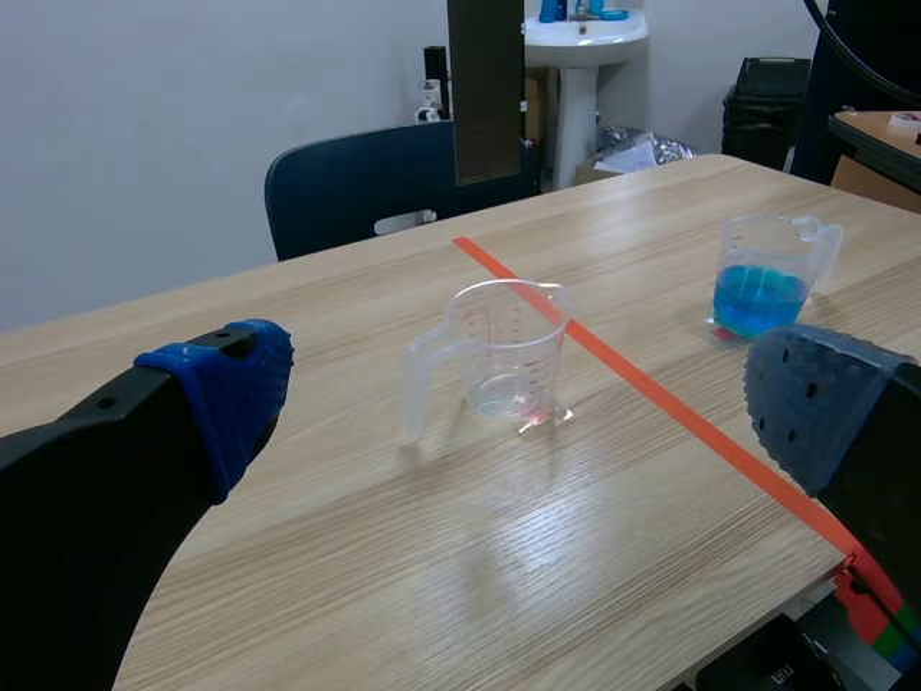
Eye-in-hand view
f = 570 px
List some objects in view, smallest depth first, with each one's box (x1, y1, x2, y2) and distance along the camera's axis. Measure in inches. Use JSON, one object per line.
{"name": "clear plastic measuring cup", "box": [403, 279, 571, 439], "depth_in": 18.9}
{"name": "clear plastic measuring cup", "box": [714, 216, 843, 337], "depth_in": 19.5}
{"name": "dark blue chair", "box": [265, 121, 537, 261], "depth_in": 33.5}
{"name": "black trash bin", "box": [722, 58, 810, 170], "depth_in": 87.5}
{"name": "white pedestal sink", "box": [525, 10, 649, 189], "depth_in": 90.9}
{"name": "cardboard box", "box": [574, 158, 620, 186], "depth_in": 95.9}

